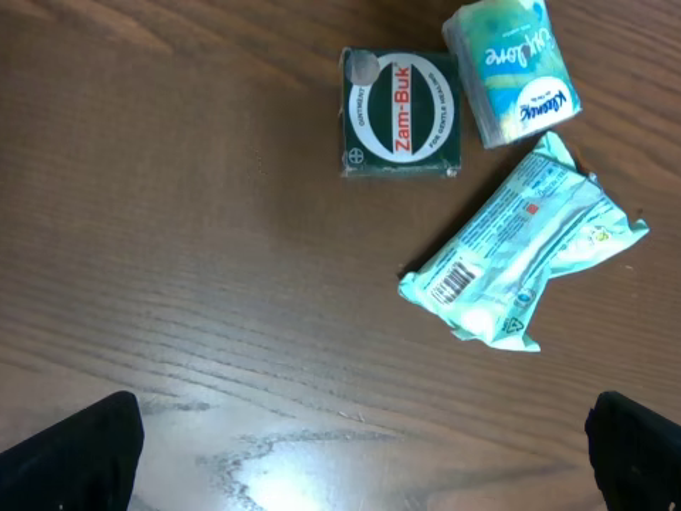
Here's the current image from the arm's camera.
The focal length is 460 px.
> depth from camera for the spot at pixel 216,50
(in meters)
Close to 0.252 m.
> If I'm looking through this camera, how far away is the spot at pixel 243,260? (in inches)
The depth is 10.1 in.
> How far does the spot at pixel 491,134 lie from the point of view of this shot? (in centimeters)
It's roughly 24.3 cm from the lens.
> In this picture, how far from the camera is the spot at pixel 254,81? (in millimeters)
I'd say 254 mm.
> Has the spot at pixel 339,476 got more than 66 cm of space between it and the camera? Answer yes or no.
No.
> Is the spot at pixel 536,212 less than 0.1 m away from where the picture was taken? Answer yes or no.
No.
